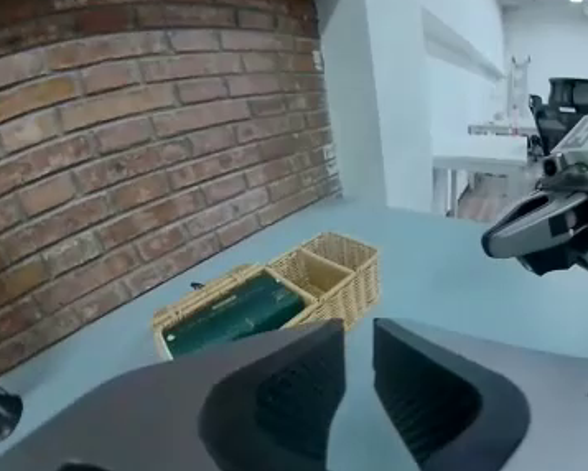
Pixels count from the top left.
Pixel (224, 219) from pixel (434, 65), distance? Report lengths in centimetres. Reply in plain English. -> About 164 cm, straight-line.
what depth is pixel (280, 101) at
Report lengths in centimetres. Reply in plain English. -> 65 cm from the camera.
Tell me how far into the scene pixel (224, 219) sits, measured from the camera. Report lengths in centimetres. Reply in plain English. -> Close to 64 cm.
